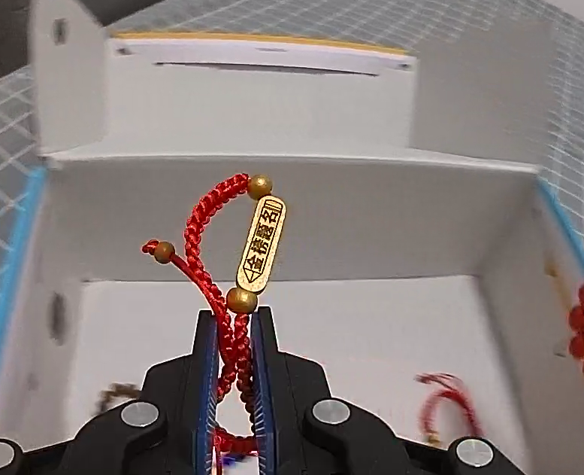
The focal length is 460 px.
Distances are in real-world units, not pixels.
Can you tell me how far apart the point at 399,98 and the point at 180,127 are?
24.4 cm

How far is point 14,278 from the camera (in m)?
0.185

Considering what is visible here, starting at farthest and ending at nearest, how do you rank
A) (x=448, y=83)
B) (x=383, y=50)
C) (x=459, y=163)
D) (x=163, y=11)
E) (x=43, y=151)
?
(x=163, y=11), (x=383, y=50), (x=448, y=83), (x=459, y=163), (x=43, y=151)

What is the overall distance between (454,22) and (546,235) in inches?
27.59

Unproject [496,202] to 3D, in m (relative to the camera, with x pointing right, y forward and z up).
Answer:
(0.149, 0.311, 0.024)

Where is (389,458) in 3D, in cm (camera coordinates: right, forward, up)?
(1.7, 6.8, -3.5)

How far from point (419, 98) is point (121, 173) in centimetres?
36.4

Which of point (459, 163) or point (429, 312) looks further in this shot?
point (429, 312)

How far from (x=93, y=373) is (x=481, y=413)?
0.271 metres

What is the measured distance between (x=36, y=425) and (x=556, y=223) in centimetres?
33.8

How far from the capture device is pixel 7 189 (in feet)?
1.192

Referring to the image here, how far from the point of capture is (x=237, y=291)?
120mm

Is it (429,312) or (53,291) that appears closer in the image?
(53,291)

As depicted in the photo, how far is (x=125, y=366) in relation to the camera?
283 mm

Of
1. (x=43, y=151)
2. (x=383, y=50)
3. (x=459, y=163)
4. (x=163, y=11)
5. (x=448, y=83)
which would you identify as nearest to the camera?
(x=43, y=151)

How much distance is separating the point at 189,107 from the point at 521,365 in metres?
0.389

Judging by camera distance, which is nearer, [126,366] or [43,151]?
[43,151]

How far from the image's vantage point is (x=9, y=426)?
16.5 cm

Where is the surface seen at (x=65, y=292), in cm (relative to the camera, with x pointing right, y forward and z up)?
(-14.6, 27.3, -3.7)

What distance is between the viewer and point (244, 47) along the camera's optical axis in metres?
0.449

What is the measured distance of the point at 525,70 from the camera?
0.309 metres

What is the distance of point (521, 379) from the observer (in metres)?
0.309

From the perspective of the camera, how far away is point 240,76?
1.498ft
